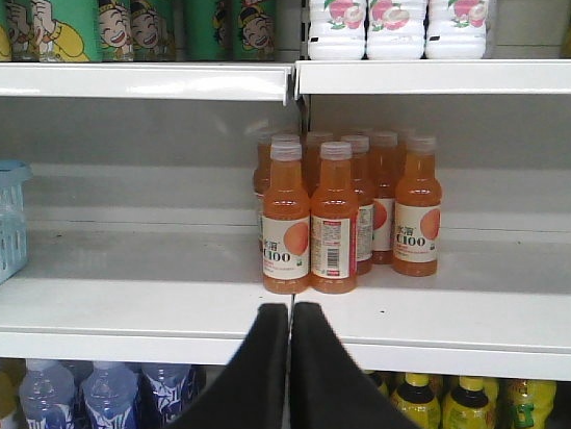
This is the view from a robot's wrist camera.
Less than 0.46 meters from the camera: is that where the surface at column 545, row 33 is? Nope.
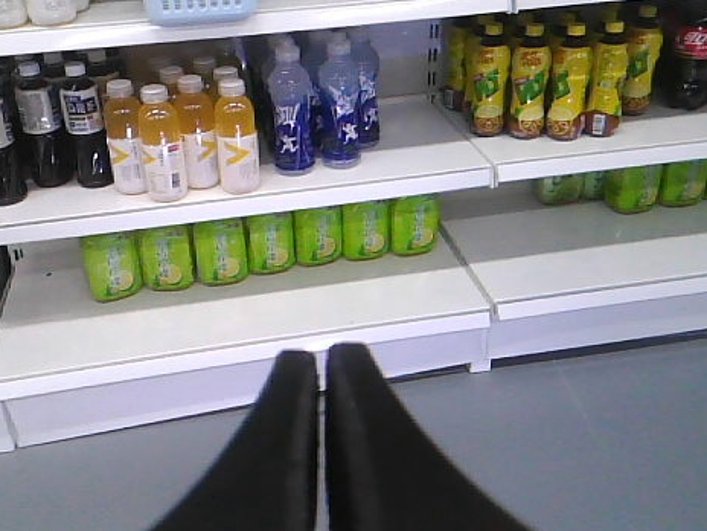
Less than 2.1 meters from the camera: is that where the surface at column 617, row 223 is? Yep.
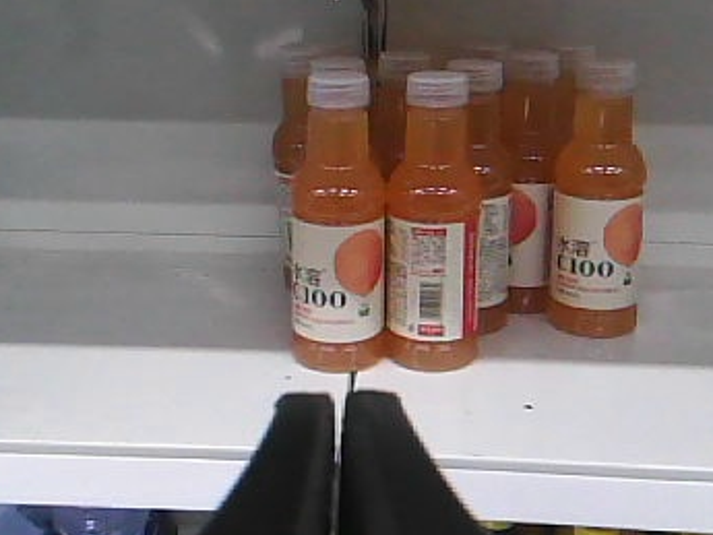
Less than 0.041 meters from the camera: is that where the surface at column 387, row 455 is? Nope.
